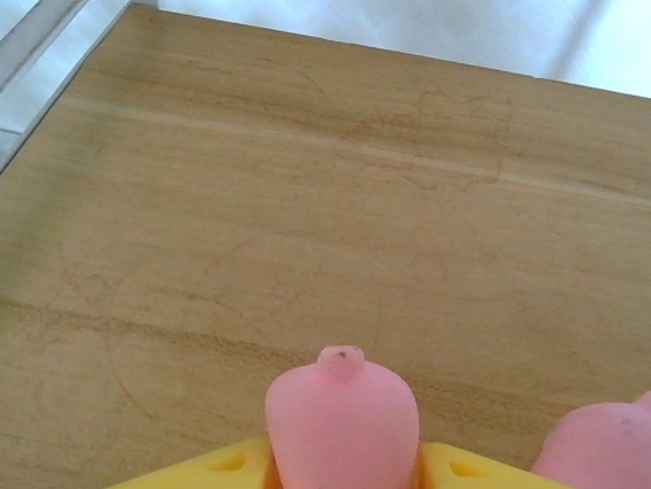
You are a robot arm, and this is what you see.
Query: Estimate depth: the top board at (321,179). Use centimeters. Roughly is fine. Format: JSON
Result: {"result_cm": 16}
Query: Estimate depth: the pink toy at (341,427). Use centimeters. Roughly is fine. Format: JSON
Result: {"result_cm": 8}
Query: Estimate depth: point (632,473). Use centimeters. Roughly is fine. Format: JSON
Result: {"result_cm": 9}
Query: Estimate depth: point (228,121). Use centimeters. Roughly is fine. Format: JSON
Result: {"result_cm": 17}
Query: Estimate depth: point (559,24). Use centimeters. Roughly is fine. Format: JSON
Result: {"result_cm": 39}
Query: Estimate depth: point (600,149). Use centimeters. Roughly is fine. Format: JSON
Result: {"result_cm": 17}
